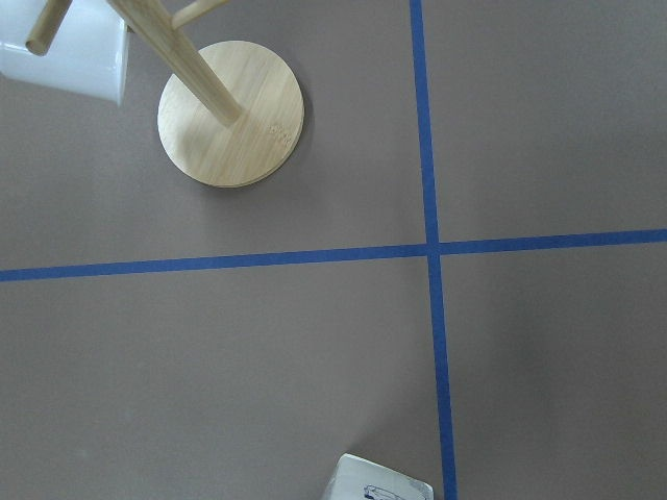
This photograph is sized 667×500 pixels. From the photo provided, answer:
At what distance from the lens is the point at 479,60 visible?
0.401 m

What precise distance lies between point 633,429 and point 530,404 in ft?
0.245

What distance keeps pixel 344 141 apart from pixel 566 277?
0.208m

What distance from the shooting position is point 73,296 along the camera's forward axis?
0.420 meters

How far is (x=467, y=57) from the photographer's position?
403 mm

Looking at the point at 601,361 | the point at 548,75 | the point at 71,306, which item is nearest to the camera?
the point at 601,361

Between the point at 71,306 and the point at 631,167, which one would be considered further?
the point at 71,306

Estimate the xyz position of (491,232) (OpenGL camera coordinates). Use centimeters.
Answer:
(12.5, 1.6, -38.5)

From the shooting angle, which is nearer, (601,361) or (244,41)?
(601,361)

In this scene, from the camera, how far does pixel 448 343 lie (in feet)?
1.248

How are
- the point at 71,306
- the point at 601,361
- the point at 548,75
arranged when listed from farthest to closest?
the point at 71,306
the point at 548,75
the point at 601,361

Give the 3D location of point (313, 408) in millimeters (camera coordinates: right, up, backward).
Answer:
(-17, -125, -387)

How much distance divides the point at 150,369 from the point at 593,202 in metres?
0.383

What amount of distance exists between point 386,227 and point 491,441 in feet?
0.602

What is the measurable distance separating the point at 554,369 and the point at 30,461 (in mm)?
437

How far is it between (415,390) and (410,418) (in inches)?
0.86

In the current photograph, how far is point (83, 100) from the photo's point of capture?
43.9 cm

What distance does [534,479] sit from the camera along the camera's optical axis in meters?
0.363

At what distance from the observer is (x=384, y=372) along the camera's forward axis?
0.383 m

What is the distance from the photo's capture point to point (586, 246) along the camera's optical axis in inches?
14.80

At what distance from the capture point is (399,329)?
386 mm

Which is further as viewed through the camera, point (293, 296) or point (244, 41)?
point (244, 41)

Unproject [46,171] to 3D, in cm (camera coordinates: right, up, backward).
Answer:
(-25.9, 7.3, -43.6)
